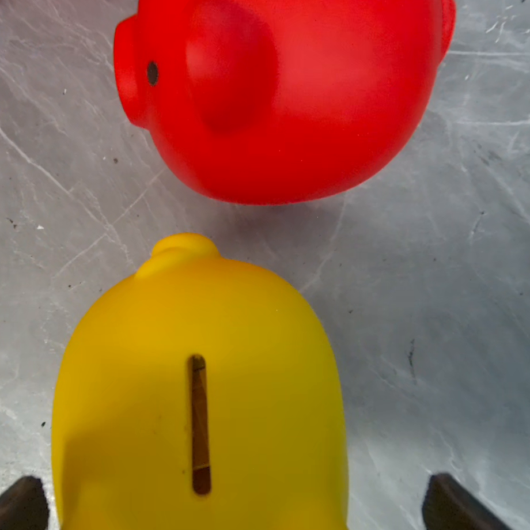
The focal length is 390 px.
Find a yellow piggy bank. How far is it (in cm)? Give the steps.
Location: (197, 396)
Edges: (52, 432), (344, 432)
Apparent span = 344 - 52 = 292 px
Real span: about 7.7 cm
Depth = focal length * real span / apparent span = 390 * 7.7 / 292 = 10.3 cm
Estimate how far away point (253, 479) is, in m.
0.092
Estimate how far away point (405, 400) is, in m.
0.196
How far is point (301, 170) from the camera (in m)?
0.135
